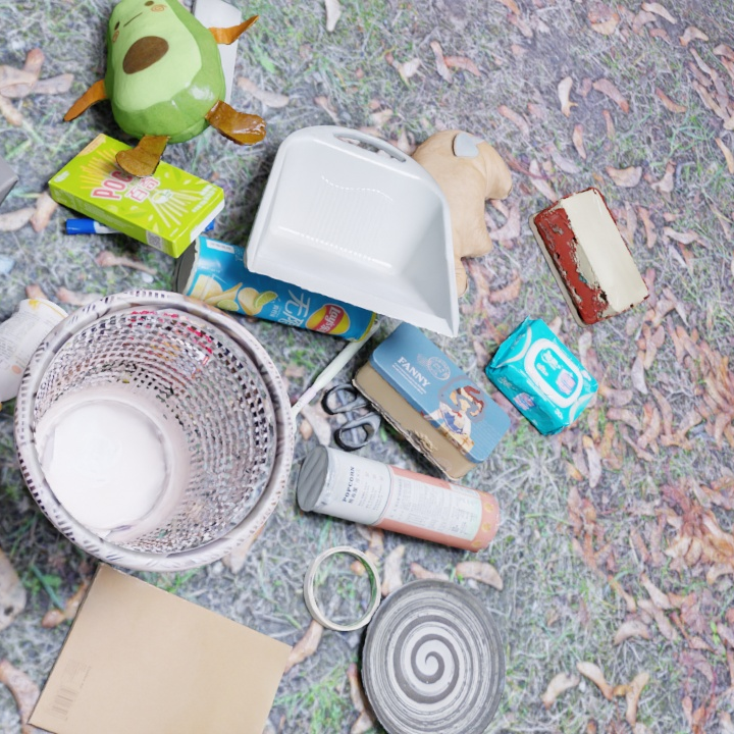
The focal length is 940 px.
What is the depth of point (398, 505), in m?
0.963
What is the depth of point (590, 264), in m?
1.182
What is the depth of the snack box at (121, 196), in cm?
93.2
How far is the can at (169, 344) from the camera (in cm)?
92.3
